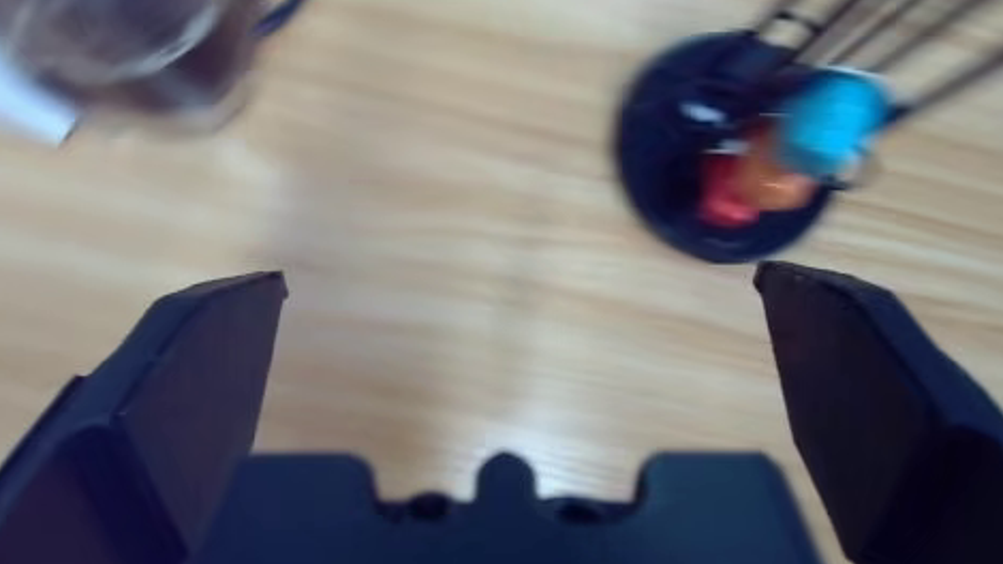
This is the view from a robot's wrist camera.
1. Can you tell how far the teal capsule at <835, 114> is from the camera?
19.3 cm.
2. Grasp planning: width of the teal capsule at <835, 114>?
2.8 cm.
